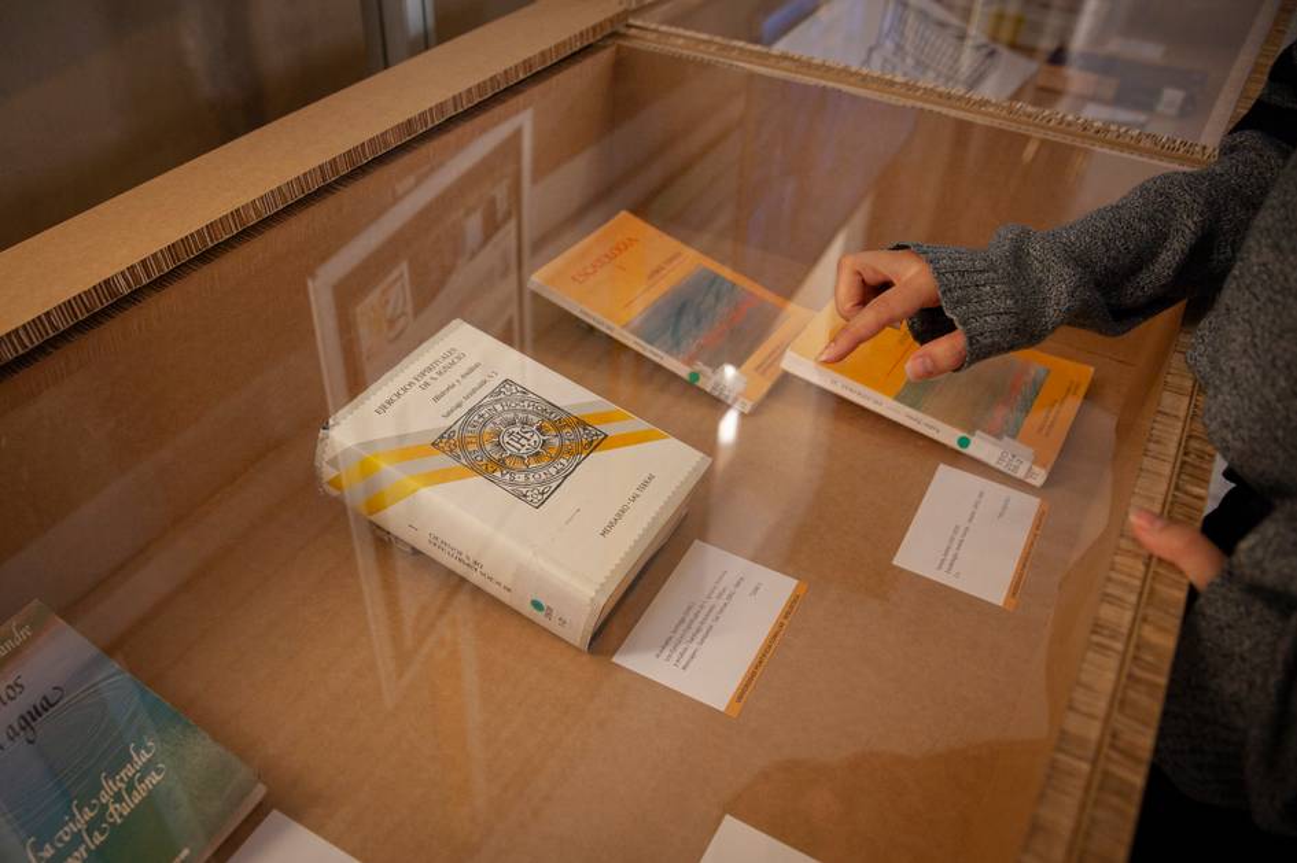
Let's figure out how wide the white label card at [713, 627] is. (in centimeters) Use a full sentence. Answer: The breadth of the white label card at [713, 627] is about 8.1 centimetres.
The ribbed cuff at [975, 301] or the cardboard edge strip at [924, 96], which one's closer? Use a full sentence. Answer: Between the cardboard edge strip at [924, 96] and the ribbed cuff at [975, 301], the one more in the foreground is the ribbed cuff.
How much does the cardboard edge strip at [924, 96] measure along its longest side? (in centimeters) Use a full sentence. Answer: The longest measurement of the cardboard edge strip at [924, 96] is around 46.2 centimetres.
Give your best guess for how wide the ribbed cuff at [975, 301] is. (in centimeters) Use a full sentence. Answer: The real width of the ribbed cuff at [975, 301] is roughly 8.3 centimetres.
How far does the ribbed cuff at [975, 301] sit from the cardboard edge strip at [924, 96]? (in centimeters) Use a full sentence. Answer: The straight-line distance between the cardboard edge strip at [924, 96] and the ribbed cuff at [975, 301] is 28.9 centimetres.
